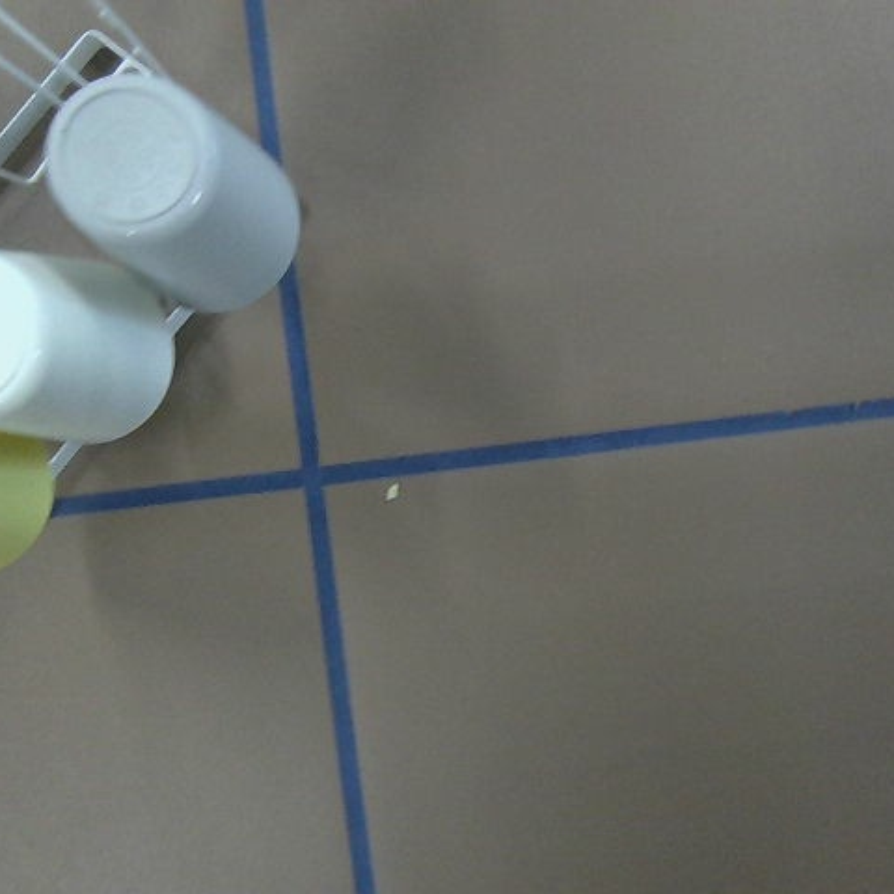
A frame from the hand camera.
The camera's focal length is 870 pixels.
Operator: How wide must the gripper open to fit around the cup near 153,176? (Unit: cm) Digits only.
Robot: 6.0
